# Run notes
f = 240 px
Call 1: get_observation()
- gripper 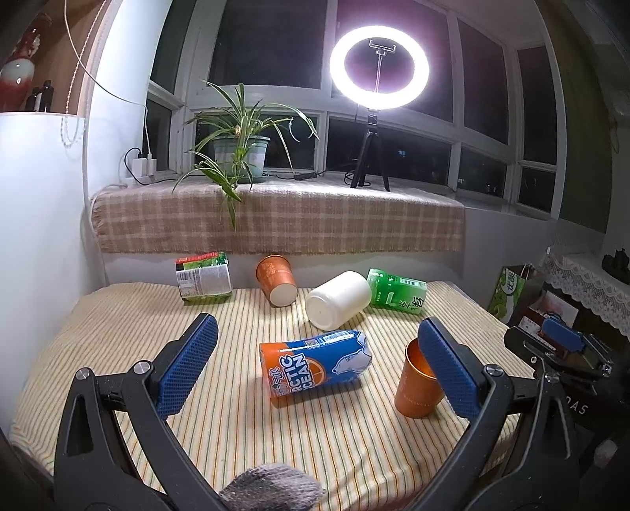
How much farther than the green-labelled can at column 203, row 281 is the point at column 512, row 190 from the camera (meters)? About 1.095 m.
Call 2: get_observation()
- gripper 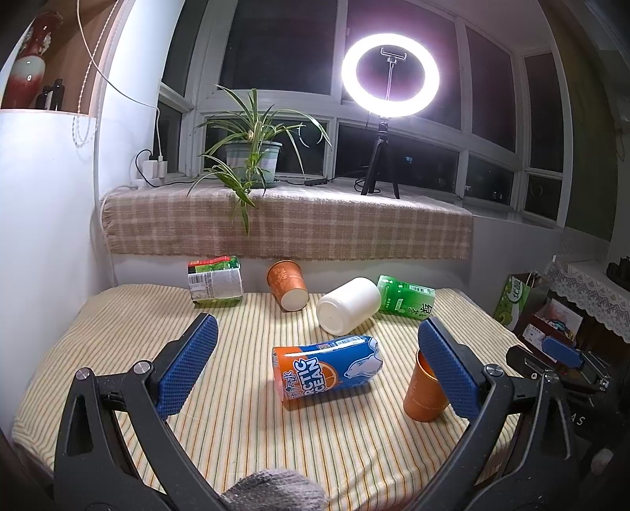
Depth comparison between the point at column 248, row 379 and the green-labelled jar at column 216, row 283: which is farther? The green-labelled jar at column 216, row 283.
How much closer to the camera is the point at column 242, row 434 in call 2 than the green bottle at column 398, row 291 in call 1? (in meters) 0.227 m.
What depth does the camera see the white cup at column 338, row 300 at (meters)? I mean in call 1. About 0.352 m.
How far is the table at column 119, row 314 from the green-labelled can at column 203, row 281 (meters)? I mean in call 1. About 0.188 m.
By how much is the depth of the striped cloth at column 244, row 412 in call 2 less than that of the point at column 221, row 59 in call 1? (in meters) 0.687 m.
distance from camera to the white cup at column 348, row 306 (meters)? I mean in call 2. About 0.353 m.
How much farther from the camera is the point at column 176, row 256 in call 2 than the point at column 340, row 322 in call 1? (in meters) 0.109 m.
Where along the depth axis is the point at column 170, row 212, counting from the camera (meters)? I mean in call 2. About 0.436 m.
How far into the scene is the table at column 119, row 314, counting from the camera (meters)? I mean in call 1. About 0.320 m.
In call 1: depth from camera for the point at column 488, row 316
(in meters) About 0.403 m.
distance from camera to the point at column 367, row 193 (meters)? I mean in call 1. About 0.524 m.
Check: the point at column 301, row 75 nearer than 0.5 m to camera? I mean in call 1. No.
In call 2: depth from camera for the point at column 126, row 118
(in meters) About 0.435 m.
